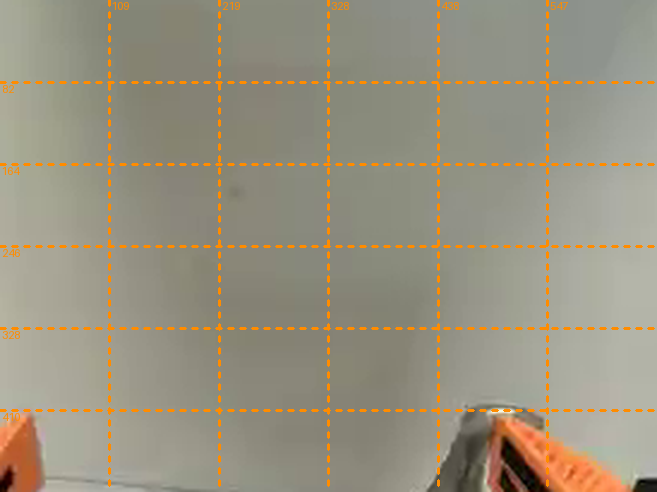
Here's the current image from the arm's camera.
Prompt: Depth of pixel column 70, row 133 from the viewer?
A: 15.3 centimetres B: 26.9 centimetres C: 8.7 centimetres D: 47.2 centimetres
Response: B

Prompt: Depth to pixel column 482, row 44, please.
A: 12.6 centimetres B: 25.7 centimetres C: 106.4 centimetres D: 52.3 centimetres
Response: B

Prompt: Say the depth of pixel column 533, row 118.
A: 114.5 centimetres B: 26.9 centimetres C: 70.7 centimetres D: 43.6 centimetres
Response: B

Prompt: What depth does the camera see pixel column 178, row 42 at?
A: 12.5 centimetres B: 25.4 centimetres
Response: B

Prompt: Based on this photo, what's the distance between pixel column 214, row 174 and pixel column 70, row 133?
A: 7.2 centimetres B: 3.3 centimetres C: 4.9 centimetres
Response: A

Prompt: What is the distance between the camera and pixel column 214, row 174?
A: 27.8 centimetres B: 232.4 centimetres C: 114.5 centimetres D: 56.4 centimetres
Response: A

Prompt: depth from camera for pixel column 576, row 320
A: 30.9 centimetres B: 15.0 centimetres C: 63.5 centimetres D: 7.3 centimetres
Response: A

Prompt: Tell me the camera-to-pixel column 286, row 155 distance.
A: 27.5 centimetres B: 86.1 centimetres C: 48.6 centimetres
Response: A

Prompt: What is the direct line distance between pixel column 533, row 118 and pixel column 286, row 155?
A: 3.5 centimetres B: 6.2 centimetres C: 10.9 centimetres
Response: C

